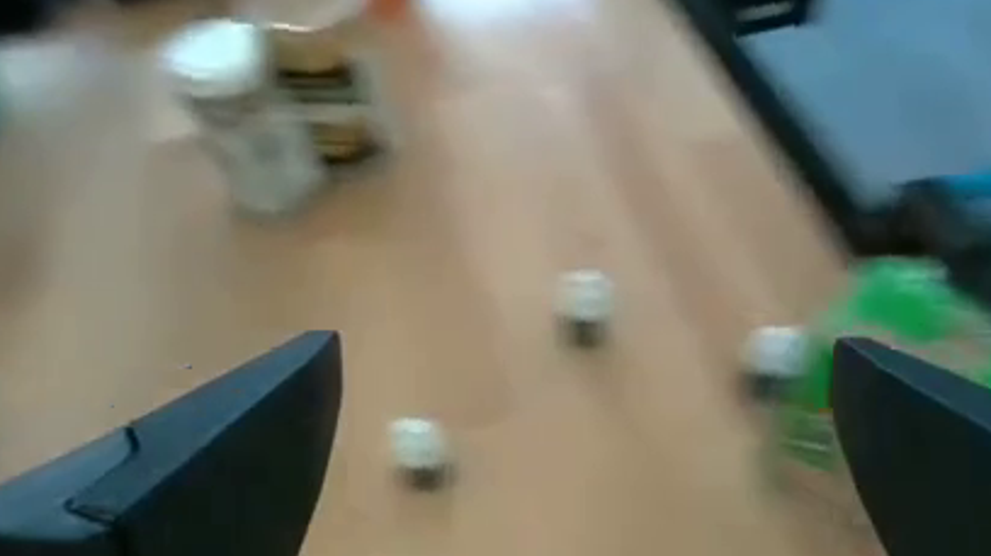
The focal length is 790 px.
The separation between the fingertips and the small bottle @ [256, 142] measures 13 inches.
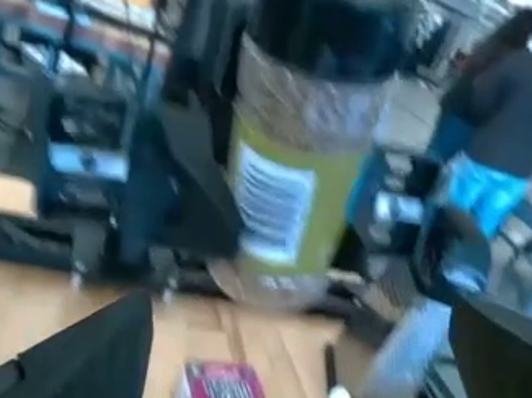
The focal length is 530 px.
The separation between the fingertips and the dark lid @ [330, 26] measures 3 inches.
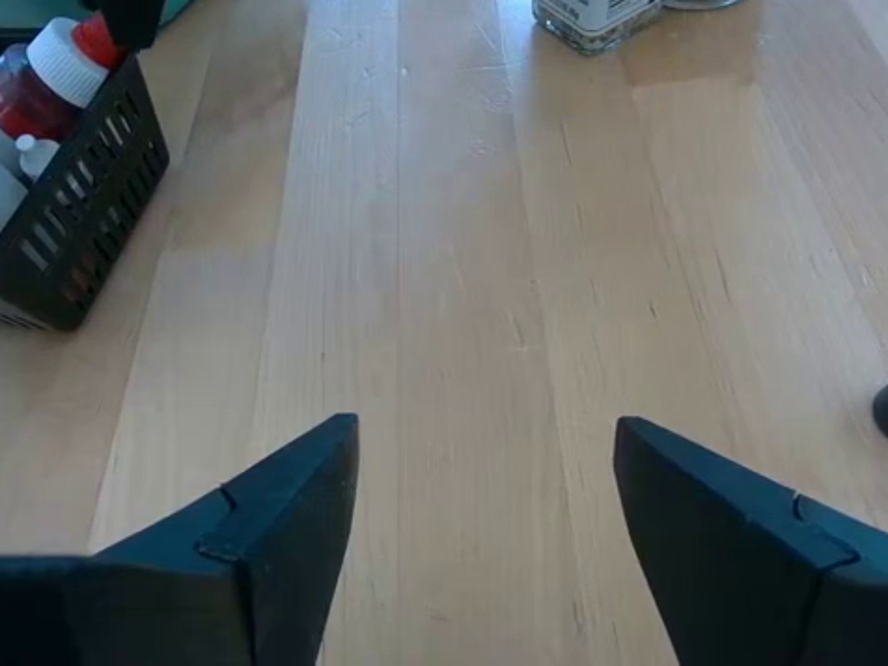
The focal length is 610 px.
The separation between the fingertips and the black bin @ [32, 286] measures 6 inches.
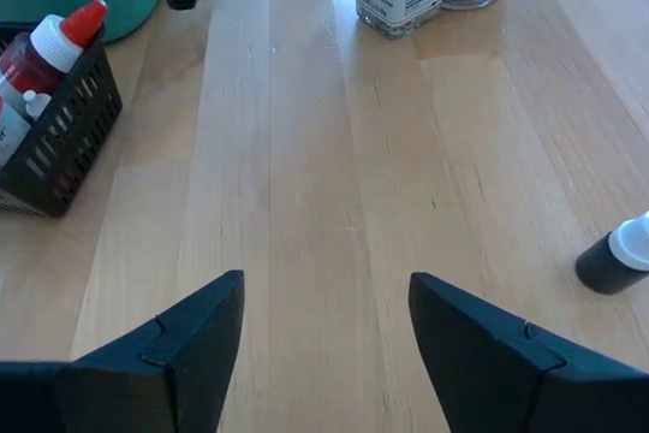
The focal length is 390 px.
The separation between the fingertips and the black bin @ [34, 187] measures 6 inches.
